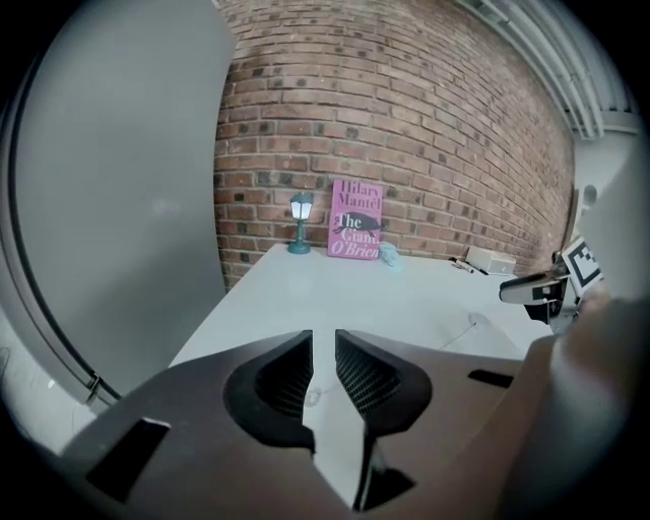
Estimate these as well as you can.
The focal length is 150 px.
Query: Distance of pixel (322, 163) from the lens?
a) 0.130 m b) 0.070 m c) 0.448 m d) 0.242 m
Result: c
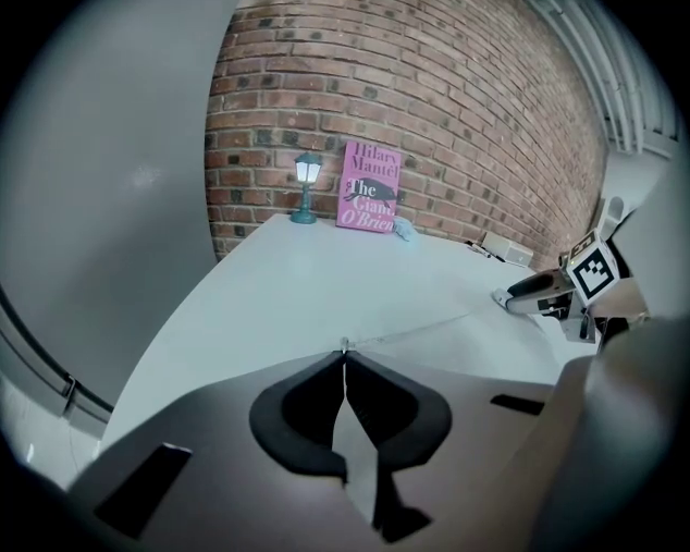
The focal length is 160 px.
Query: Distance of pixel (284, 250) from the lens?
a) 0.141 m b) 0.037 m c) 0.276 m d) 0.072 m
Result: c
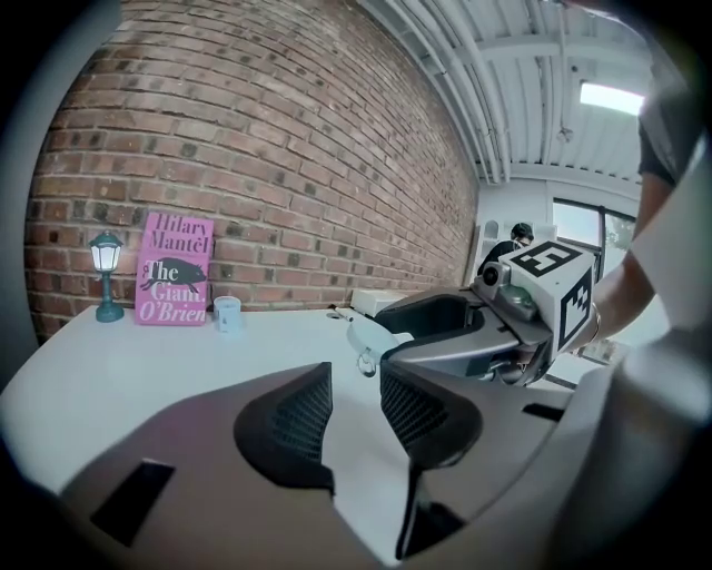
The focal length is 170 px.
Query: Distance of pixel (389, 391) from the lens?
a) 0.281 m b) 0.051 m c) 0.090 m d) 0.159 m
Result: c
